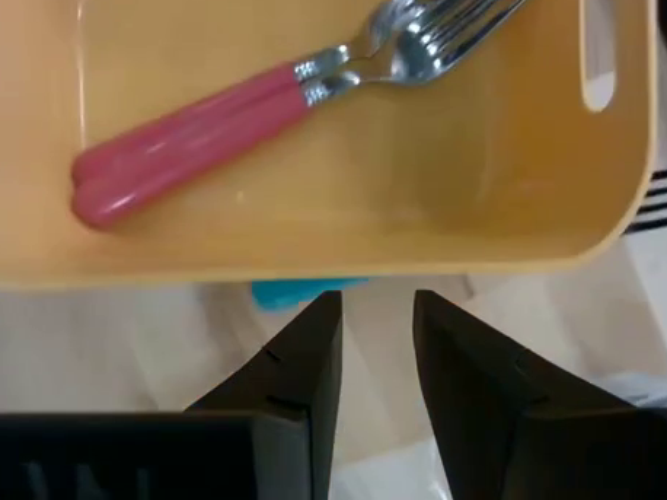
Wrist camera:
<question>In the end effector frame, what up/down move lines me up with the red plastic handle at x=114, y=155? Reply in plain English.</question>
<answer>Move 2.1 centimetres up.</answer>
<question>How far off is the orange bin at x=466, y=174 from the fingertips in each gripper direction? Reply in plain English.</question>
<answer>4.1 centimetres to the right, 1.0 centimetres up and 9.8 centimetres forward in the hand's frame.</answer>
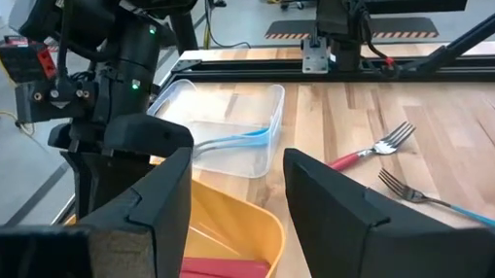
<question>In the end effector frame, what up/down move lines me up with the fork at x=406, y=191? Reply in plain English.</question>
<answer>Move 17.5 centimetres down.</answer>
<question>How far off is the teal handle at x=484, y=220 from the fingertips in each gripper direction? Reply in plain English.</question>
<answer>28.7 centimetres to the right, 17.6 centimetres down and 18.0 centimetres forward in the hand's frame.</answer>
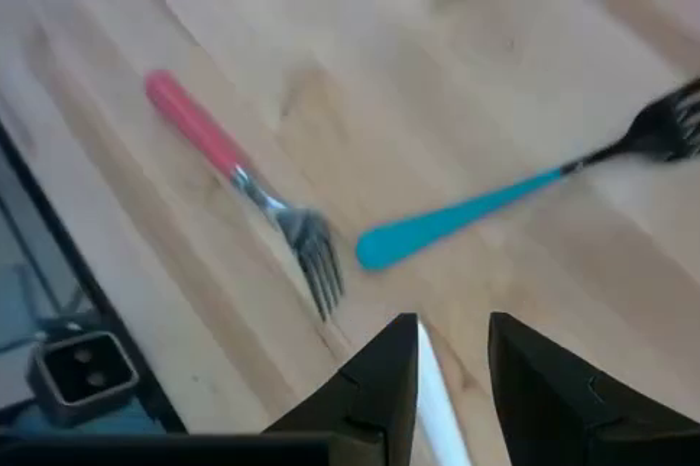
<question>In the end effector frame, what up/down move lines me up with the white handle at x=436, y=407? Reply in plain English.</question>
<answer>Move 7.4 centimetres down.</answer>
